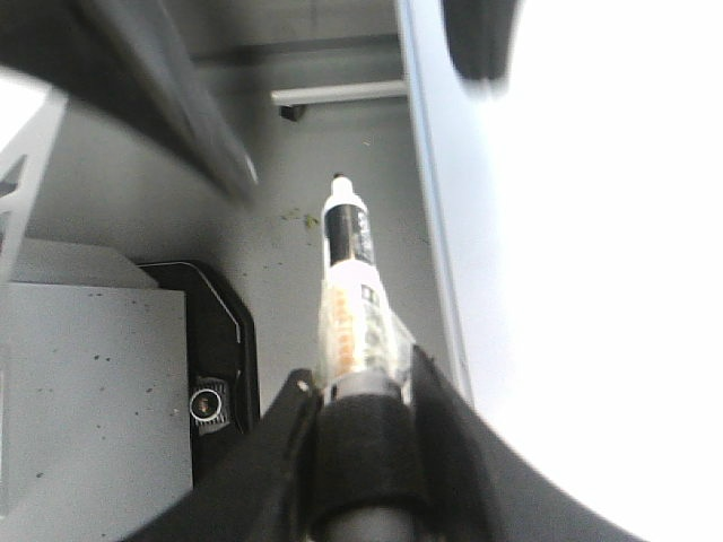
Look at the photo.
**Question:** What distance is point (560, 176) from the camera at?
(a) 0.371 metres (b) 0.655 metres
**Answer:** a

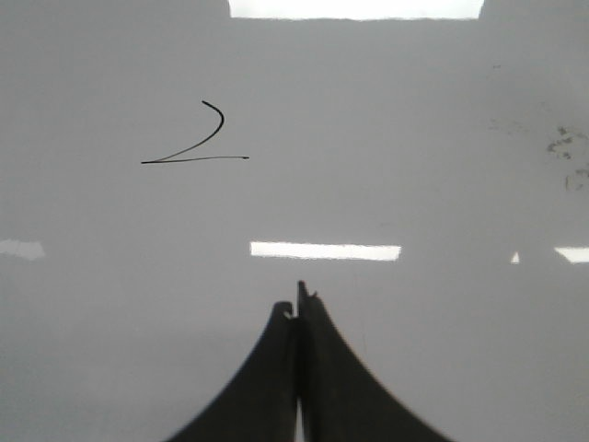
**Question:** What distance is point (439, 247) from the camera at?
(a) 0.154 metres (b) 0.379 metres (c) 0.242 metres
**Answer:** b

